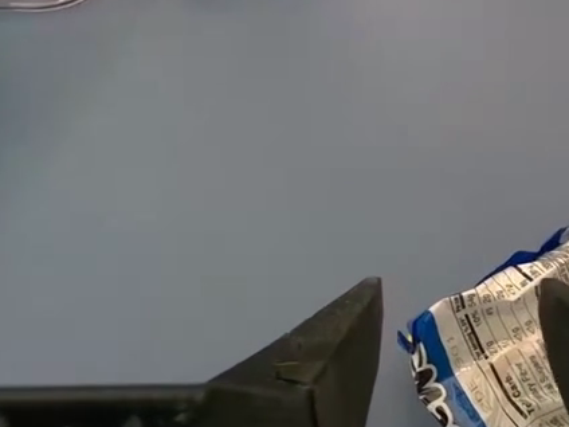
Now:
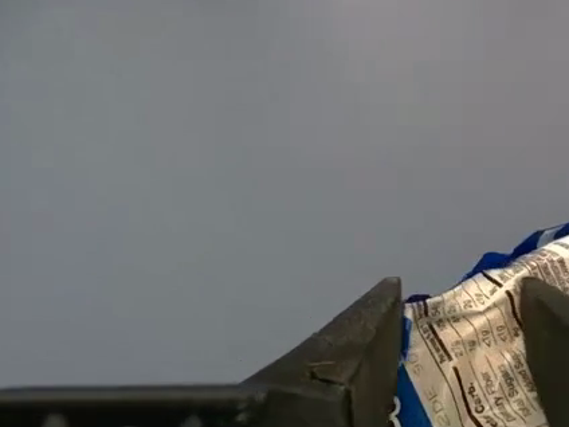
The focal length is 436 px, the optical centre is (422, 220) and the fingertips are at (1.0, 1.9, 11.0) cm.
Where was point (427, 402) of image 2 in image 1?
[470, 392]
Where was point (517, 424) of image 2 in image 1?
[548, 403]
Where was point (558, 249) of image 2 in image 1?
out of view
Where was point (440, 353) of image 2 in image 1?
[475, 345]
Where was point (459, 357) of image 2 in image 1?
[493, 349]
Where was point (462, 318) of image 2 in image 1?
[495, 310]
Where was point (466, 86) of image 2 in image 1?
[495, 89]
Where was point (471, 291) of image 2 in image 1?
[502, 282]
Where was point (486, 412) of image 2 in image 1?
[522, 397]
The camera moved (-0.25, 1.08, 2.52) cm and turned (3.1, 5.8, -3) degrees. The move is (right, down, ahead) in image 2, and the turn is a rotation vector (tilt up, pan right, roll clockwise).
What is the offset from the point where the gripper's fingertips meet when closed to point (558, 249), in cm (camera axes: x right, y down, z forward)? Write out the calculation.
Same point in image 1: out of view, so can't triangulate
Estimated depth ≈ 12.1 cm
Right of the camera = (x - centre x) · depth / focal length = (558 - 422) · 12.1 / 436 = 3.8 cm
Down from the camera = (y - centre y) · depth / focal length = (249 - 220) · 12.1 / 436 = 0.8 cm
From the fingertips = (right, down, depth) - fingertips = (3.8, 0.8, 12.1) - (1.0, 1.9, 11.0) = (2.8, -1.1, 1.1) cm
Is that point where the fingertips would close? maybe
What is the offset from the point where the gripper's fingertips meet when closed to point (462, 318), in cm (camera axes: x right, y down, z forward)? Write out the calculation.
Same point in image 1: (495, 310)
Lens distortion: small
Without the rotation = (495, 310) rotated by (-3.1, -5.8, 3) degrees = (445, 336)
Disparity in y = 336 - 318 = 18 px
Pixels from centre = 336 - 220 = 116 px
Depth = (focal length · move down - pixels from centre · move ahead) / disparity = (436 · 1.08 - 116 · 2.52) / 18 = (470.88 - 292.32) / 18 = 178.56 / 18 = 9.9 cm
Right of the camera = (x - centre x) · depth / focal length = (462 - 422) · 9.9 / 436 = 0.9 cm
Down from the camera = (y - centre y) · depth / focal length = (318 - 220) · 9.9 / 436 = 2.2 cm
From the fingertips = (right, down, depth) - fingertips = (0.9, 2.2, 9.9) - (1.0, 1.9, 11.0) = (-0.1, 0.3, -1.1) cm
Is that point where the fingertips would close? yes
